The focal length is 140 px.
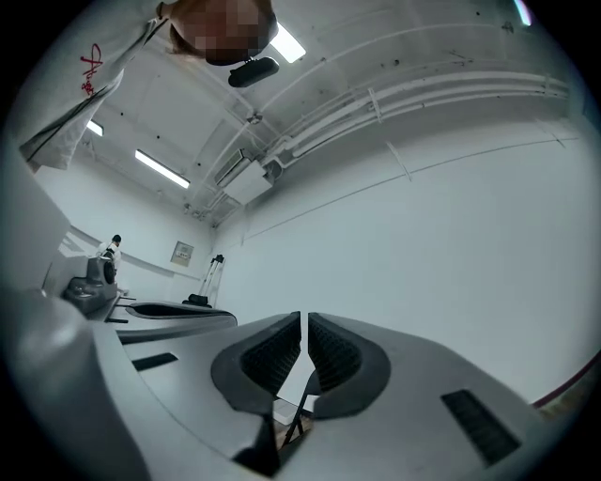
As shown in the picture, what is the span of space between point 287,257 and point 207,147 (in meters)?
2.53

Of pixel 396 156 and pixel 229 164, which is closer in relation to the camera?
pixel 396 156

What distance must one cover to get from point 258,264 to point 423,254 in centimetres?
183.1

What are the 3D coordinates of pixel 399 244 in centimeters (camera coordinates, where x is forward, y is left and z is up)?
(95.1, -74.0, -3.7)

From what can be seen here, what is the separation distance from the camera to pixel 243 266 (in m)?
2.13

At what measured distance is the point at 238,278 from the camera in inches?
83.32

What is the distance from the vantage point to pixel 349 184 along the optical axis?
1477 mm

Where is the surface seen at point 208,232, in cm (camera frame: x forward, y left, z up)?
(363.4, 266.3, 21.2)

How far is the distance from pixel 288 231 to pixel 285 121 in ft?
5.88

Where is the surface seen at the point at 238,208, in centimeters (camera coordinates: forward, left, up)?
(316.9, 149.8, 75.8)

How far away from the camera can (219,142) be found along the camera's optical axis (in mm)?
2017

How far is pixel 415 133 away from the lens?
1136mm

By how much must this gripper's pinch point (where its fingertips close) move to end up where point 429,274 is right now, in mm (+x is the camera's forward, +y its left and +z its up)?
(639, -864, -181)

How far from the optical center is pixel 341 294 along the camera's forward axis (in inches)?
42.67

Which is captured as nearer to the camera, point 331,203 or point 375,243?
point 375,243

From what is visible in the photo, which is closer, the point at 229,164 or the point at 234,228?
the point at 229,164

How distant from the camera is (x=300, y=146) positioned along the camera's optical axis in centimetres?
165.4

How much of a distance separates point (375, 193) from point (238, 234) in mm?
2438

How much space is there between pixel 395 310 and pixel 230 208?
11.881 ft

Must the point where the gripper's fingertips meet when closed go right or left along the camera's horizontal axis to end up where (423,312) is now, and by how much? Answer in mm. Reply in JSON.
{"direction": "right", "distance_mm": 791}

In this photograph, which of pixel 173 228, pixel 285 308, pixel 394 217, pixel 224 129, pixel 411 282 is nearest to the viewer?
pixel 411 282

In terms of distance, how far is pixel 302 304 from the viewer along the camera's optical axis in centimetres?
125.8

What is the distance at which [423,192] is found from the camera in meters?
0.95

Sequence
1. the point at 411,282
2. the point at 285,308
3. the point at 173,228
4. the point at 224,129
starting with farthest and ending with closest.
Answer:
the point at 173,228
the point at 224,129
the point at 285,308
the point at 411,282

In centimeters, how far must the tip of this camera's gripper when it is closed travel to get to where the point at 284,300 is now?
143.8

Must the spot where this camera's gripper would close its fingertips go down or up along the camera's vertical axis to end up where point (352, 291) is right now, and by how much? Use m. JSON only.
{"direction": "down", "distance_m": 0.354}

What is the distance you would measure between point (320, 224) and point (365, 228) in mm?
496
